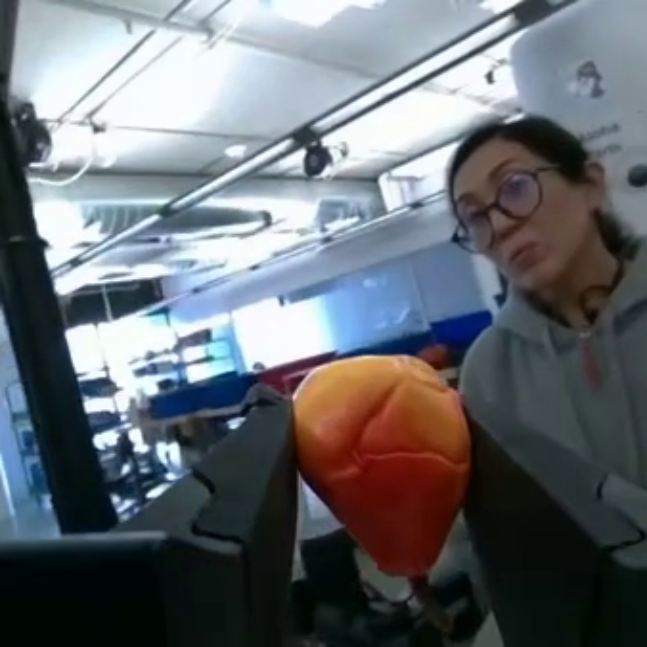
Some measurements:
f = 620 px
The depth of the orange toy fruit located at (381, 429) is 9 cm.
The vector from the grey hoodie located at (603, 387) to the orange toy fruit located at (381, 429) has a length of 61 cm.
